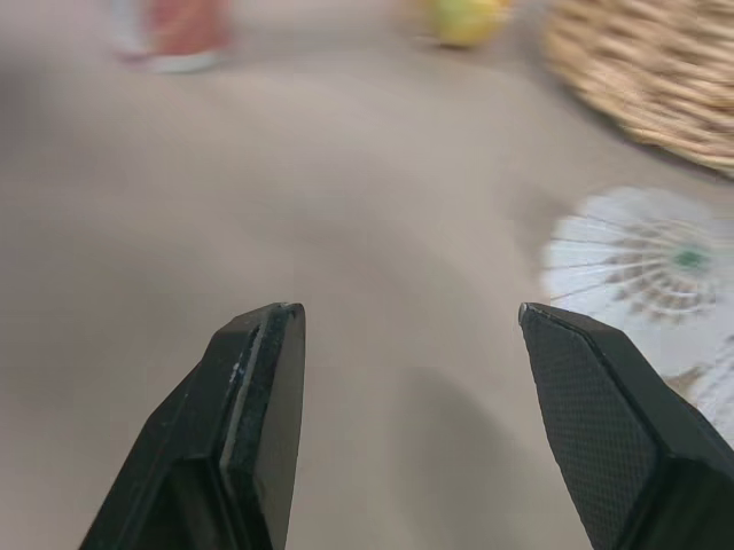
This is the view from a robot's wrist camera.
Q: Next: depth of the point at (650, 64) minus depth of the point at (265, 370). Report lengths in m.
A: 0.136
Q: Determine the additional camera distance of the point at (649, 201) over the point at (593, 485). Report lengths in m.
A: 0.124
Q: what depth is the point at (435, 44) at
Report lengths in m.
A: 0.276
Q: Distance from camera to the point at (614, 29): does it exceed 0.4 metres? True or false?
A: False.
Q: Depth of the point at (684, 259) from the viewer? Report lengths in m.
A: 0.173
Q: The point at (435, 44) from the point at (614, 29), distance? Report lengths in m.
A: 0.100
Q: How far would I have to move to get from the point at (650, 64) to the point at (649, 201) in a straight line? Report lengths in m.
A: 0.064
